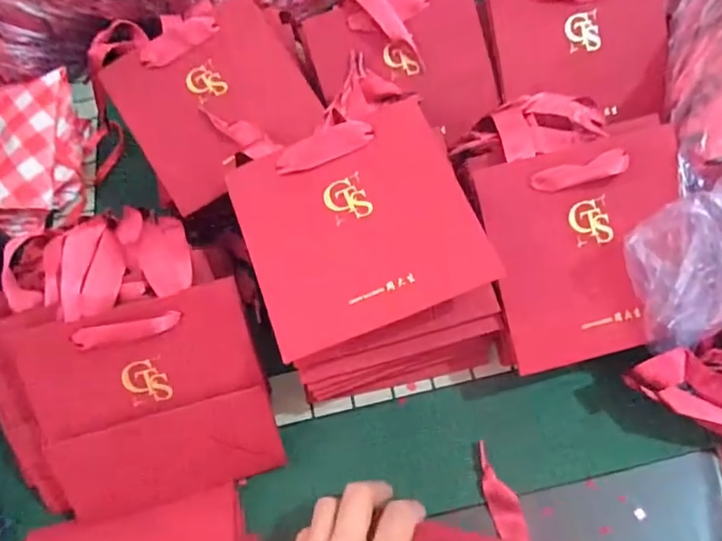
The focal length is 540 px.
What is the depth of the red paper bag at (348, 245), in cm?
34.3
